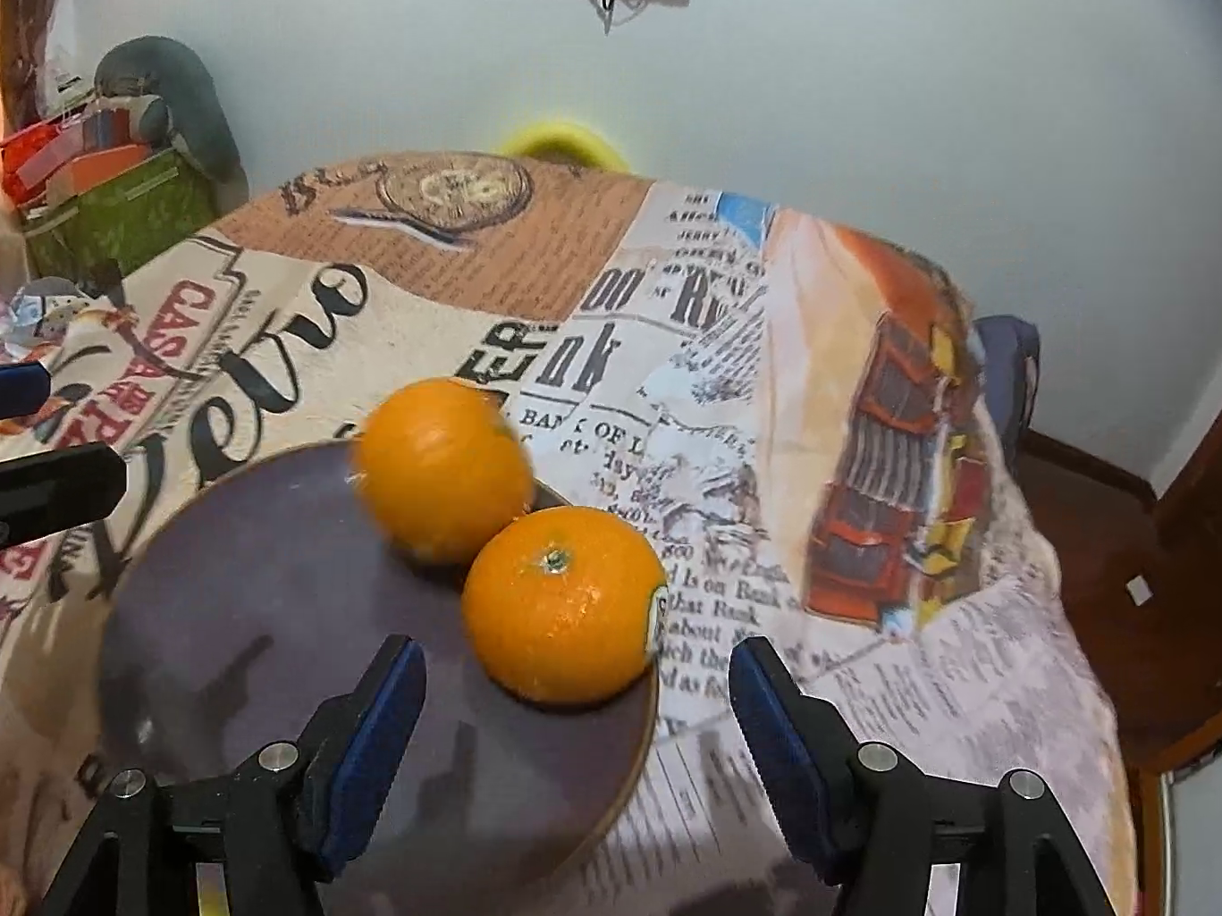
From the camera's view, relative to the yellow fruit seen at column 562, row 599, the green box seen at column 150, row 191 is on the left.
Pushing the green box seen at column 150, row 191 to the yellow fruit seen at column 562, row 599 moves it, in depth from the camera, closer
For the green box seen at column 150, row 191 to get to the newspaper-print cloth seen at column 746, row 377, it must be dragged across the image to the right.
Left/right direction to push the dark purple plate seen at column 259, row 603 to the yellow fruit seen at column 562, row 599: right.
